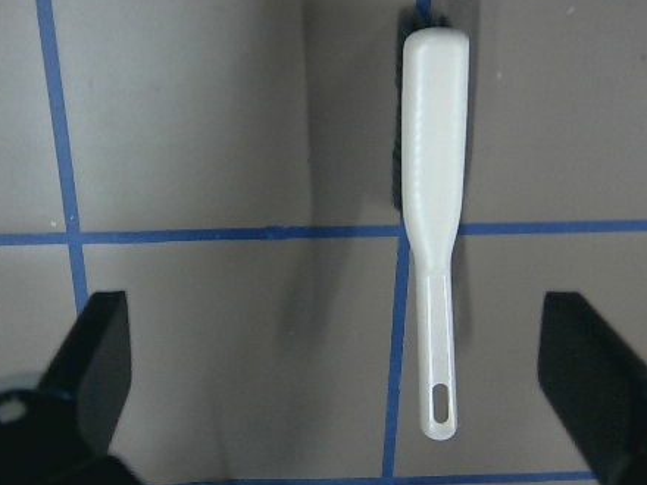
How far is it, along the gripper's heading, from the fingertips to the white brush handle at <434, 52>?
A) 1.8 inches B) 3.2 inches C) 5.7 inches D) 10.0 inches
D
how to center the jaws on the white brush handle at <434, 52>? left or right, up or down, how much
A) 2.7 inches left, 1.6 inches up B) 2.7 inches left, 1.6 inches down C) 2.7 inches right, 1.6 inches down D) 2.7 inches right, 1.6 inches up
D
